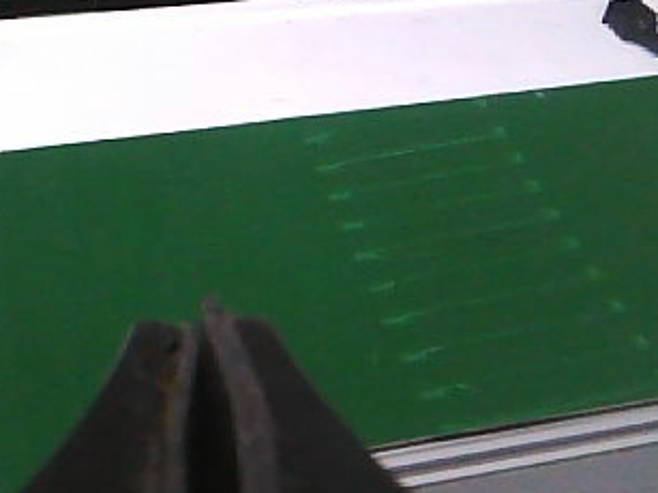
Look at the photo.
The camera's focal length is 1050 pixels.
Prompt: In the actual world, the surface at (502, 438) is how far from the surface at (275, 491) (m)? Reply in plain English.
Response: The Euclidean distance from the surface at (502, 438) to the surface at (275, 491) measures 0.262 meters.

Prompt: In the actual world, the surface at (626, 28) is how far from the surface at (50, 178) (m)? Reply in plain English.
Response: The Euclidean distance from the surface at (626, 28) to the surface at (50, 178) measures 0.355 meters.

Prompt: In the actual world, the surface at (616, 256) is how far from the surface at (609, 58) (m)? Reply in plain English.
Response: The Euclidean distance from the surface at (616, 256) to the surface at (609, 58) measures 0.231 meters.

Prompt: which of the surface at (50, 178) and the surface at (609, 58) does the camera see from farther away
Reply in plain English.
Response: Seen from the camera, of the surface at (50, 178) and the surface at (609, 58) the further one is the surface at (609, 58).

Prompt: Need depth of the surface at (275, 491) from the camera. (Unit: m) Reply in plain English.
Response: From the viewpoint of this photo, the surface at (275, 491) is 0.083 meters away.

Prompt: Camera-to-surface at (502, 438) range (m)? Reply in plain English.
Response: Judging by eye, the surface at (502, 438) is 0.336 meters from the camera.

Prompt: Please verify whether the lens is less than 0.27 meters from the surface at (626, 28). Write 1 for yes and 0 for no.
Response: 0

Prompt: Checking: how far is the surface at (603, 483) from my camera right now (m)? Reply in plain English.
Response: Looking through the camera, the surface at (603, 483) is about 0.386 meters away.

